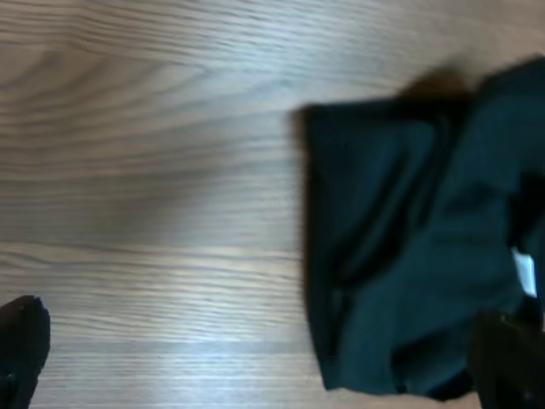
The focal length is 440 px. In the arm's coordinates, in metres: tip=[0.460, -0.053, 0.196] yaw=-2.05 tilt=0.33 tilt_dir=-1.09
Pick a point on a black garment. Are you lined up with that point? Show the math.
Black garment: at (442, 174)
Spot straight below the gripper: (201, 160)
Offset right in the picture ≈ 0.125 m
Offset up in the picture ≈ 0.003 m
Picture right, in the arm's axes = (cos(yaw), sin(yaw)) = (cos(-2.05), sin(-2.05)) = (-0.461, -0.887)
Picture up, in the arm's axes = (-sin(yaw), cos(yaw)) = (0.887, -0.461)
Move = offset right * picture right + offset up * picture up = 0.125 * (-0.461, -0.887) + 0.003 * (0.887, -0.461) = (-0.055, -0.112) m
Goal = tip + move = (0.460, -0.053) + (-0.055, -0.112) = (0.405, -0.165) m
Length of the move = sqrt((-0.055)^2 + (-0.112)^2) = 0.125 m
Lined up (within 0.02 m)? 0.125 >= 0.02, so no
